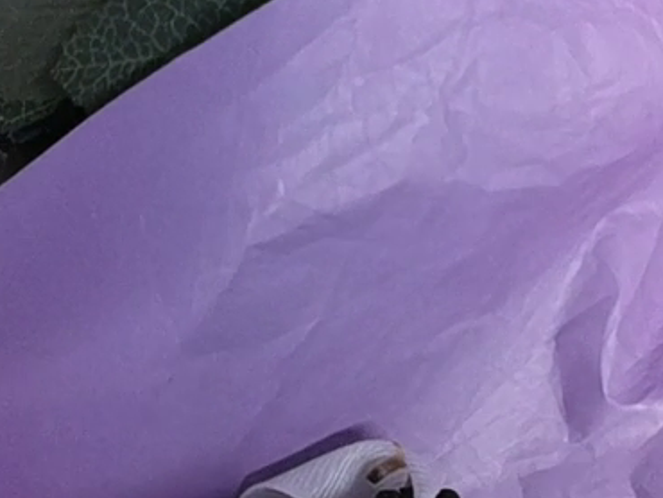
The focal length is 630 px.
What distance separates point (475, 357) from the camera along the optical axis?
10.5 cm

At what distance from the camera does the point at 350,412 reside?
9.9cm

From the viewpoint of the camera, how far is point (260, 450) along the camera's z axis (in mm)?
95

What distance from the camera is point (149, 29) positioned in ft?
0.281

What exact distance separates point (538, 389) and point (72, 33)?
97mm

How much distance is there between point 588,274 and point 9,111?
10.4cm

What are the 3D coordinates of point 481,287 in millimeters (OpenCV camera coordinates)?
(25, 7, 103)

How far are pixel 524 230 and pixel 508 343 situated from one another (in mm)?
20

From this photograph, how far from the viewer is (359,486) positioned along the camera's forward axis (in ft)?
0.303

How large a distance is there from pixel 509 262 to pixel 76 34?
0.079 m

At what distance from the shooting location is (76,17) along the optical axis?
8.7 centimetres

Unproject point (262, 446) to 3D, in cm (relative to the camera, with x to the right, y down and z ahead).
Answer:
(-1.1, 3.1, 9.6)

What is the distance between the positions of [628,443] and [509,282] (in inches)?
1.49

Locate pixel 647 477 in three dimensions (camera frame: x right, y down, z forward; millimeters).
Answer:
(56, 43, 100)

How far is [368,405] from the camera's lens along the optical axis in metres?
0.100

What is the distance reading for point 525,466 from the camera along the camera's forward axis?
0.344ft

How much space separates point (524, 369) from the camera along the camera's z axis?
0.107 metres
